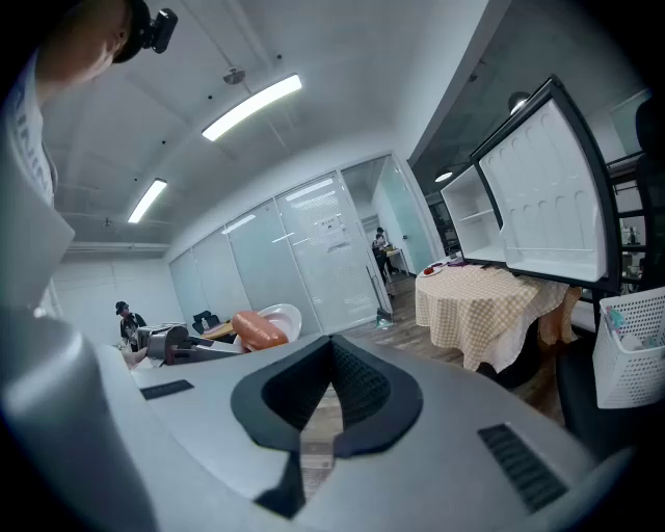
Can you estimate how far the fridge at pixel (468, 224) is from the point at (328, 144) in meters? 2.16
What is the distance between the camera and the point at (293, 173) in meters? 2.08
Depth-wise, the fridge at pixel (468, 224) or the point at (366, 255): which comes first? fridge at pixel (468, 224)
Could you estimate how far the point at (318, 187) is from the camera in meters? 2.08
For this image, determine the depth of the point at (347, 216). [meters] 2.06
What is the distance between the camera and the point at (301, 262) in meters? 2.17
